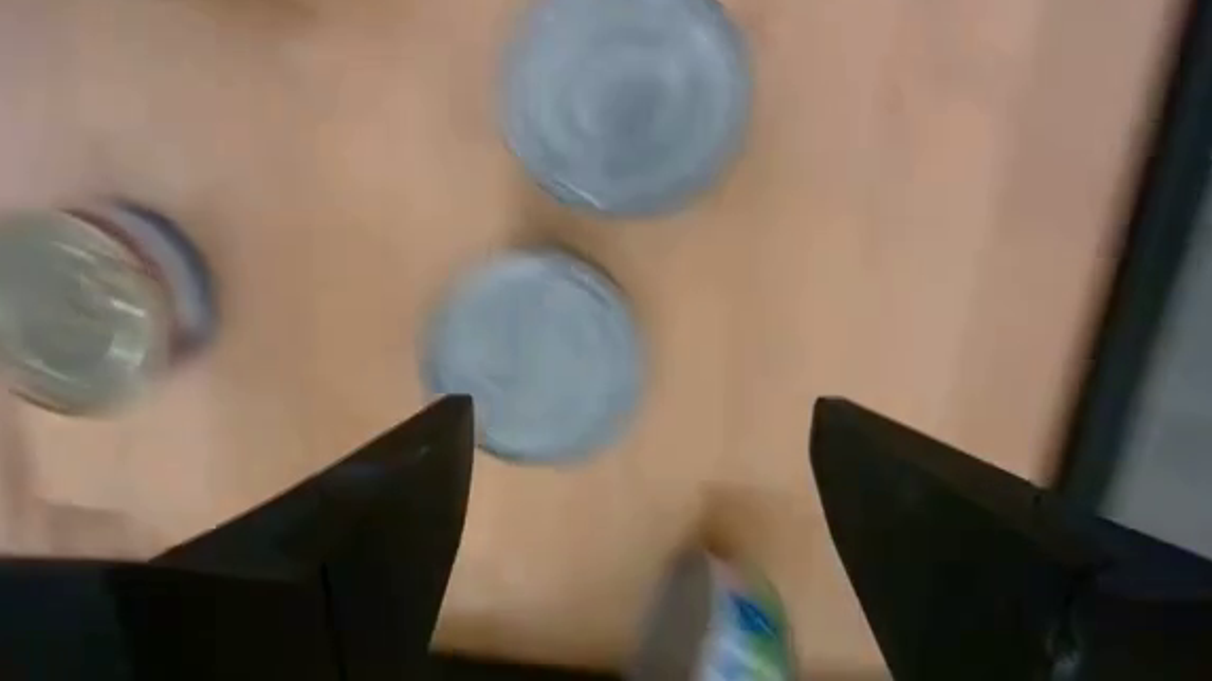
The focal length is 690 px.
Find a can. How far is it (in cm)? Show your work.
Position in the image: (85, 278)
Endpoints: (77, 208), (106, 411)
Apparent size = √((106 - 77)² + (411 - 208)²) = 205 px
True size ≈ 8.3 cm
Depth = focal length · true size / apparent size = 690 · 8.3 / 205 = 27.9 cm
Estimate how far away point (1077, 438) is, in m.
0.285
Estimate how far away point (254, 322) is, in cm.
30.3
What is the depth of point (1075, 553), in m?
0.061
